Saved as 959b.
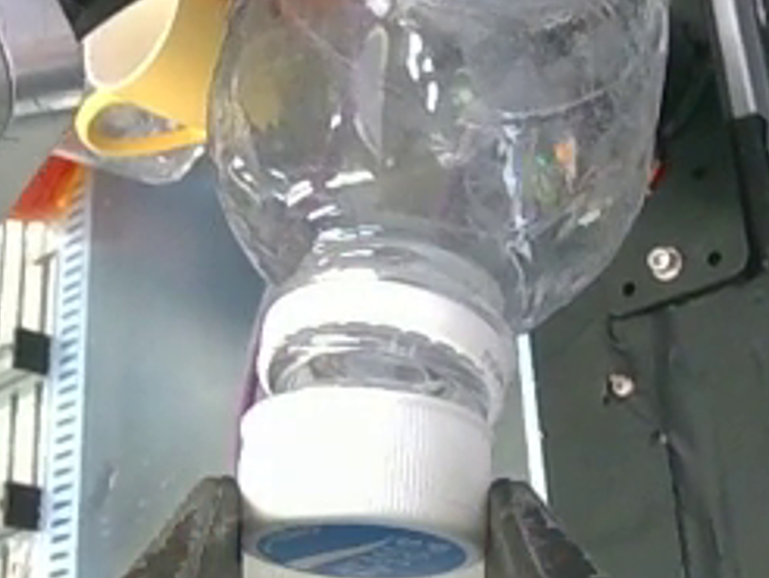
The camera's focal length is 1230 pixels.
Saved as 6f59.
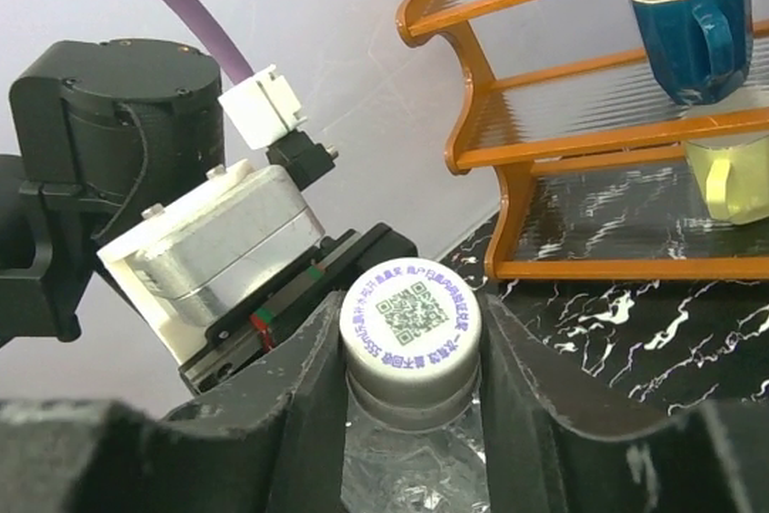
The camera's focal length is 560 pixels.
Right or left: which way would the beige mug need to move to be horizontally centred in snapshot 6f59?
left

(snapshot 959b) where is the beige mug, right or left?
left

